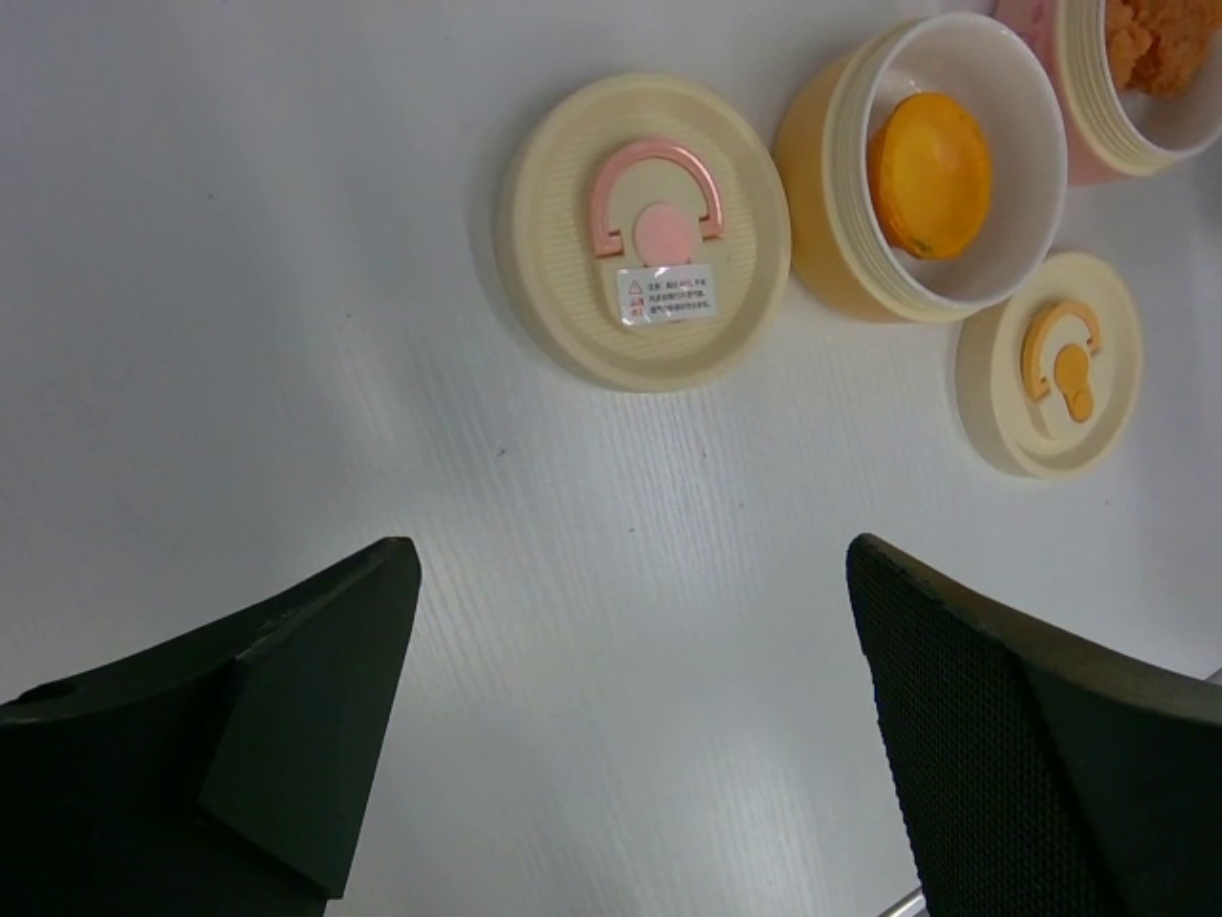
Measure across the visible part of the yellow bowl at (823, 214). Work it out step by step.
Real span ≈ 11.9 cm
Edges: (786, 197), (1066, 148)
Apparent span = √((1066 - 786)² + (197 - 148)²) = 284 px
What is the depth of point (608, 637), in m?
0.304
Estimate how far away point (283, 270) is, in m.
0.241
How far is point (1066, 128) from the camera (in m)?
0.328
